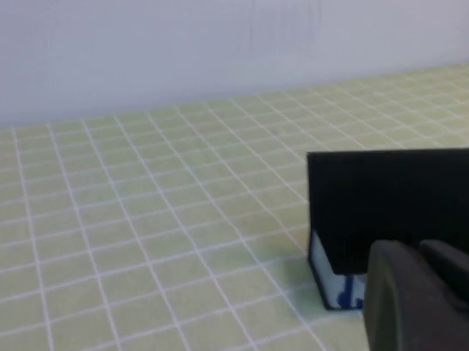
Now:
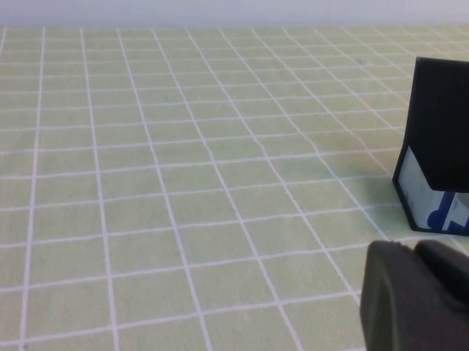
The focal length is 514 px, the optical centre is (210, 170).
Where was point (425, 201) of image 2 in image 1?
[332, 283]
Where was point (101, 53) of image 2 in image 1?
[34, 153]
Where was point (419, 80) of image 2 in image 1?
[316, 171]
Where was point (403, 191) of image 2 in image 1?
[316, 270]
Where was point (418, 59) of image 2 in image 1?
[313, 153]
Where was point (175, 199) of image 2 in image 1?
[116, 309]
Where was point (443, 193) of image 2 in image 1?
[344, 276]
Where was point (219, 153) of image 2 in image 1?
[154, 252]
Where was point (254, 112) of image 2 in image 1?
[182, 201]
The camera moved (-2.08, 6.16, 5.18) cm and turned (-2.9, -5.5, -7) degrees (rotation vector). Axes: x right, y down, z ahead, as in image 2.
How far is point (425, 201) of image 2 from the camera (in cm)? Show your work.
Same point in image 1: (332, 283)
Lens distortion: small
Without the rotation = (332, 283) rotated by (2.9, 5.5, 7) degrees = (370, 276)
Shift in y = 276 − 201 = 75 px
Pixels from centre = 276 − 170 = 106 px
Depth = (focal length × move down − pixels from centre × move ahead) / shift = (514 × 6.16 − 106 × 5.18) / 75 = (3166.24 − 549.08) / 75 = 2617.16 / 75 = 34.9 cm
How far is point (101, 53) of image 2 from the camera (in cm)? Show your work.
Same point in image 1: (34, 153)
Lens distortion: small
Without the rotation = (34, 153) rotated by (2.9, 5.5, 7) degrees = (92, 110)
Shift in y = 110 − 53 = 57 px
Pixels from centre = 110 − 170 = -60 px
Depth = (focal length × move down − pixels from centre × move ahead) / shift = (514 × 6.16 − (-60) × 5.18) / 57 = (3166.24 − (-310.8)) / 57 = 3477.04 / 57 = 61.0 cm
